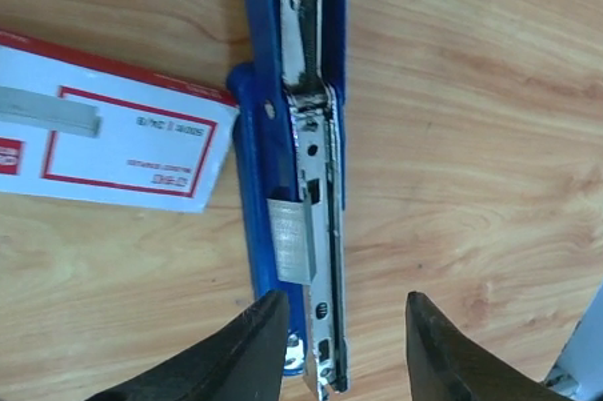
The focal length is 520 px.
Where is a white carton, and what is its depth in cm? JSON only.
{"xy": [59, 121], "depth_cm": 13.3}
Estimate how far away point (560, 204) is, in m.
0.325
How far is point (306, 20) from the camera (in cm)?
14.2
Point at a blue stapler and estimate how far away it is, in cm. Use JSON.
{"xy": [290, 92], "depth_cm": 15.2}
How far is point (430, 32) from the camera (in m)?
0.199
